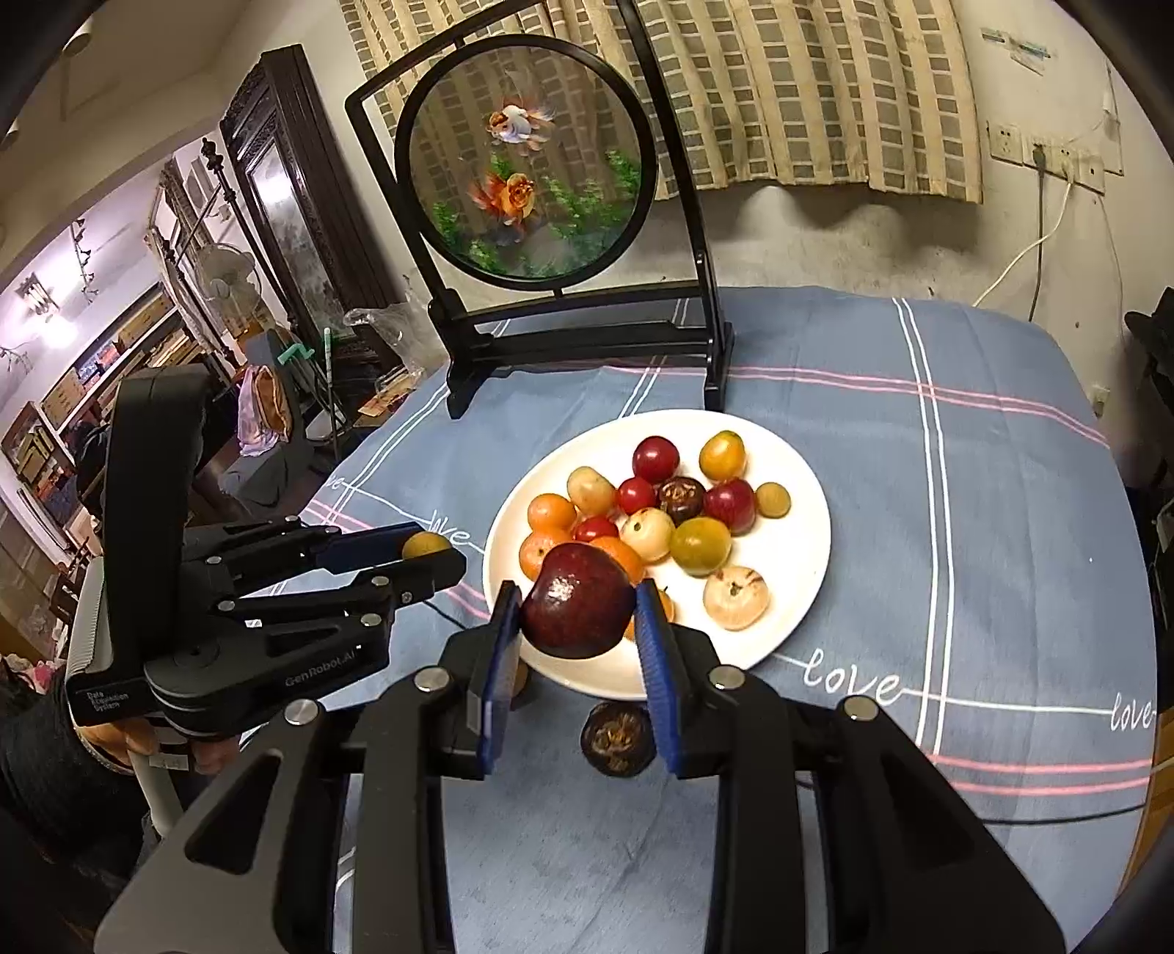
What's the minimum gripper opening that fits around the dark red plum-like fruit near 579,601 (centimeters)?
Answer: 2.7 cm
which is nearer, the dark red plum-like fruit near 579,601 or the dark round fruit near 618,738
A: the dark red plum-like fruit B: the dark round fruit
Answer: A
